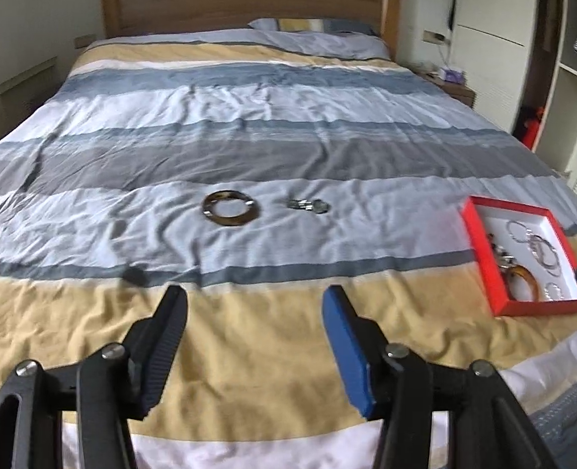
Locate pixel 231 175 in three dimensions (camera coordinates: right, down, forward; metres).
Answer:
(-0.094, -0.097, 0.498)

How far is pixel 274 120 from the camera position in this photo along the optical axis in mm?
692

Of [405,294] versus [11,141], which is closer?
[405,294]

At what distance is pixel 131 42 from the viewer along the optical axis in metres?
1.20

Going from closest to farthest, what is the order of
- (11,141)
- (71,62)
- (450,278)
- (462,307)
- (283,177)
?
(462,307) < (450,278) < (283,177) < (11,141) < (71,62)

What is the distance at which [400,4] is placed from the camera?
4.788 feet

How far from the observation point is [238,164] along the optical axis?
527 mm

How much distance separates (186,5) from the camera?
4.446ft

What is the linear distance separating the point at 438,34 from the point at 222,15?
4.867ft

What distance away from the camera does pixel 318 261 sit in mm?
374

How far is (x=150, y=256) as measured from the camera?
35.6 cm

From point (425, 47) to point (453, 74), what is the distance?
0.30m

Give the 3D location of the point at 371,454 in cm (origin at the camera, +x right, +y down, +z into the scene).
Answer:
(7.4, 18.4, 20.4)

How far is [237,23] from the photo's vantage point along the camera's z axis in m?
1.48

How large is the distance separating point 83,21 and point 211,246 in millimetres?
2017

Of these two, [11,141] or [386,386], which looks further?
[11,141]

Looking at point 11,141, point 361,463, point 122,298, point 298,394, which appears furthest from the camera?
point 11,141

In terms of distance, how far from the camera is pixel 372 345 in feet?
0.28

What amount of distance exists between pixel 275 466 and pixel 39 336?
10.86 inches

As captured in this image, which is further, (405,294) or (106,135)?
(106,135)

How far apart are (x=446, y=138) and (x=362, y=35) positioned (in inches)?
44.90

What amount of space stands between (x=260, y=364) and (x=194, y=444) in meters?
0.10

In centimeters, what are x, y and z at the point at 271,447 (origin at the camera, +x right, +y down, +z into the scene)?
(-0.9, 17.8, 21.3)
